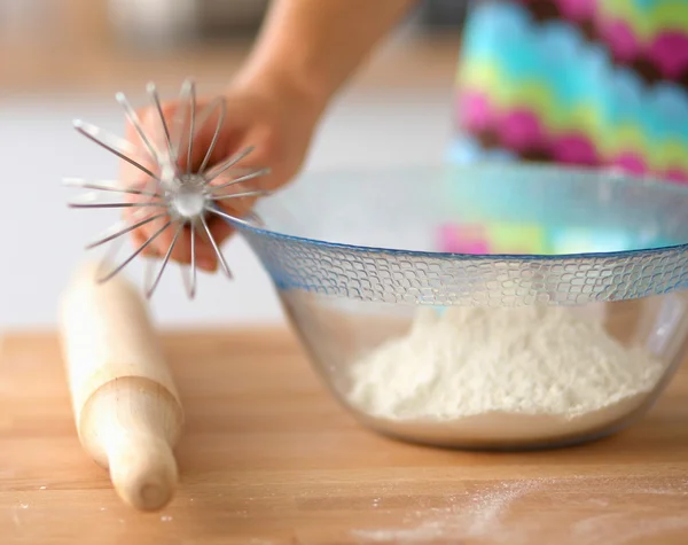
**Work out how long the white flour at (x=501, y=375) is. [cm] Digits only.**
15.0

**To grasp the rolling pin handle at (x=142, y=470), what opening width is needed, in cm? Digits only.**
3.5

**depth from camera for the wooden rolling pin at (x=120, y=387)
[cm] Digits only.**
72.5

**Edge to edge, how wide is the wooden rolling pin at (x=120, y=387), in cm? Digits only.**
4.8

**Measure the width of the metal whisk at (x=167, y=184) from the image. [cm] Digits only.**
9.9

